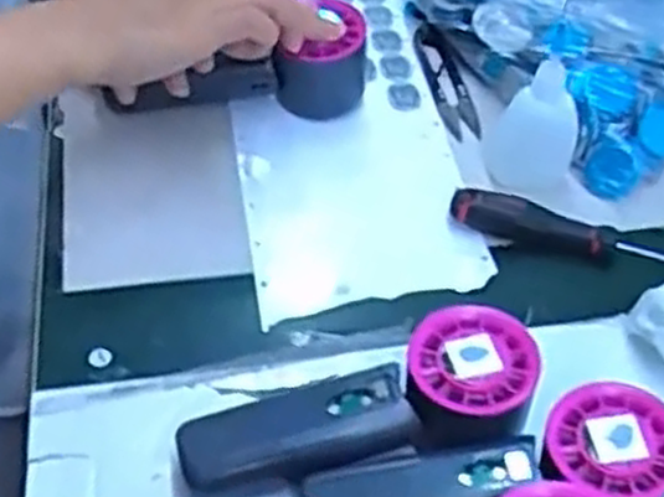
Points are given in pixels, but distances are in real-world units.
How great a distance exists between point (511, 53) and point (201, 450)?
333 millimetres

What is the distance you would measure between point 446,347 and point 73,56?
0.265 m

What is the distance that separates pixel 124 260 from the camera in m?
0.533

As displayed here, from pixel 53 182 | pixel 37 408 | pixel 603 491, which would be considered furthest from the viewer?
pixel 53 182

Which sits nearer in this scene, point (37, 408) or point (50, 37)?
point (37, 408)

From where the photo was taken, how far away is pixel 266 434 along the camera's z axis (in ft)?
1.403

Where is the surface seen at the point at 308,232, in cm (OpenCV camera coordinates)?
(-1.3, -0.9, 56.5)

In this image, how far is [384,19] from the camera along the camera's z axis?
0.694 meters

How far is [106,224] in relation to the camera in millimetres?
553

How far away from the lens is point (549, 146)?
0.596 meters

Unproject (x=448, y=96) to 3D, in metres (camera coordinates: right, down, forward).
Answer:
(0.075, -0.097, 0.636)

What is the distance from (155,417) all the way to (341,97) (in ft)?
0.832

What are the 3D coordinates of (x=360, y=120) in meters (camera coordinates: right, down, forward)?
(0.018, -0.078, 0.612)

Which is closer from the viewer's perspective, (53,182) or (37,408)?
(37,408)

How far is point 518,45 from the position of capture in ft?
2.047

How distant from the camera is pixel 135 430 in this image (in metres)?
0.462

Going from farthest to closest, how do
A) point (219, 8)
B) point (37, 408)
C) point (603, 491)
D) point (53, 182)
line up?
point (53, 182) → point (219, 8) → point (37, 408) → point (603, 491)

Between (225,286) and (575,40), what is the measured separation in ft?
0.867

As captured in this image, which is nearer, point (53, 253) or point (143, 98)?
point (53, 253)

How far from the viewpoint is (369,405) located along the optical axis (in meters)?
0.429

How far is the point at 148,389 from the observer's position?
477 millimetres

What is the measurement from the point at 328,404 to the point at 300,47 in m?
0.229

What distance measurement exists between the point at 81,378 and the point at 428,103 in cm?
28.1
